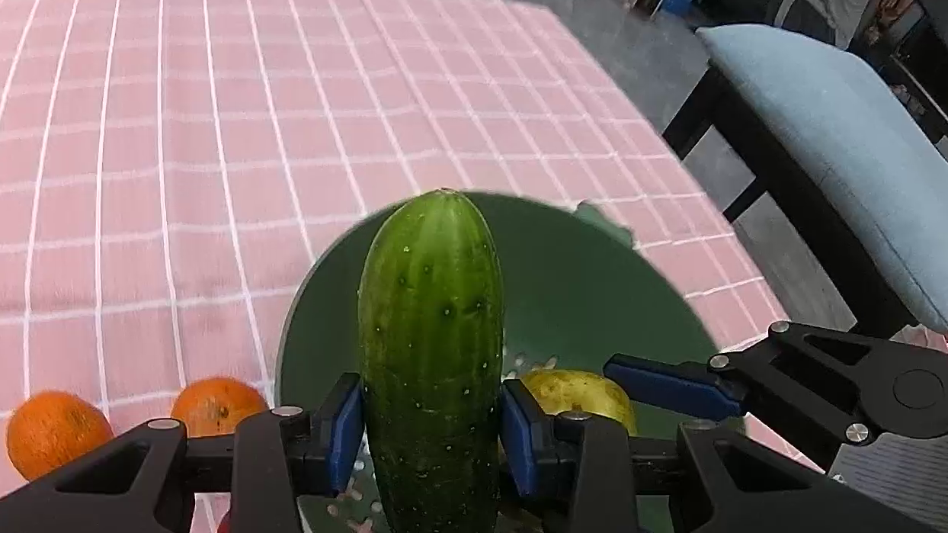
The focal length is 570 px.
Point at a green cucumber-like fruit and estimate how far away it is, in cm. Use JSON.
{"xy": [432, 273], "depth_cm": 10.9}
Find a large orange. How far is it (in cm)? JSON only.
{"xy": [55, 428], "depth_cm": 16.6}
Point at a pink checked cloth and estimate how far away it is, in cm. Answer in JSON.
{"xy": [93, 191], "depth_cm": 27.9}
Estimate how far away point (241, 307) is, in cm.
26.9
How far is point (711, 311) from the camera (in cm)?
37.8
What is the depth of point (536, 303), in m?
0.284
